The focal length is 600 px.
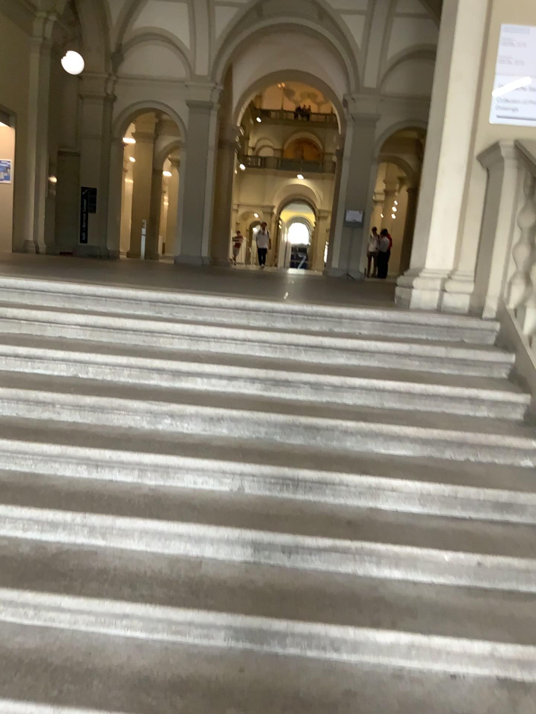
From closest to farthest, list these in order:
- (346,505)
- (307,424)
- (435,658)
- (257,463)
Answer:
1. (435,658)
2. (346,505)
3. (257,463)
4. (307,424)

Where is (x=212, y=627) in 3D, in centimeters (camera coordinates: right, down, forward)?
(-18, 90, 192)

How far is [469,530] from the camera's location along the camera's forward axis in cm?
232

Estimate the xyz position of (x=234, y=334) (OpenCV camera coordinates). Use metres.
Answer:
(-0.18, -0.08, 3.34)

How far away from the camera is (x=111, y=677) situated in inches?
69.4

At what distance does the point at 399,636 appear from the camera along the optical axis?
186 cm

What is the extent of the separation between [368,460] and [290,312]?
1166 mm

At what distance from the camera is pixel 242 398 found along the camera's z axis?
2932mm

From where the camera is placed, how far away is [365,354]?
3266 millimetres

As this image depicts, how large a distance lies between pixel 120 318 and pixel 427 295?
6.66 feet

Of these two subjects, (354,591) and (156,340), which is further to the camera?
(156,340)

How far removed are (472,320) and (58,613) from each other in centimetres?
283

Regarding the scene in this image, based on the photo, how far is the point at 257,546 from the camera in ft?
7.28

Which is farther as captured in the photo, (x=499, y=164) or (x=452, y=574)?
(x=499, y=164)

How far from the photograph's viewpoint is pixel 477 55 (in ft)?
12.9

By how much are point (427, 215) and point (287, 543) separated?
278 cm

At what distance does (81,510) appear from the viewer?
2.26 metres

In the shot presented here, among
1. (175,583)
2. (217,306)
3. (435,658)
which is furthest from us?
(217,306)

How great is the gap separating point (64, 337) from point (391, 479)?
1867 mm

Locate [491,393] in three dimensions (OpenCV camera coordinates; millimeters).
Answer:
(1134, 223, 3014)

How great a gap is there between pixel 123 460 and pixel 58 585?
633 millimetres

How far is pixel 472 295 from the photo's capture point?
3.85 metres

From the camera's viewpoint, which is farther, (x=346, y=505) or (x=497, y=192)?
(x=497, y=192)
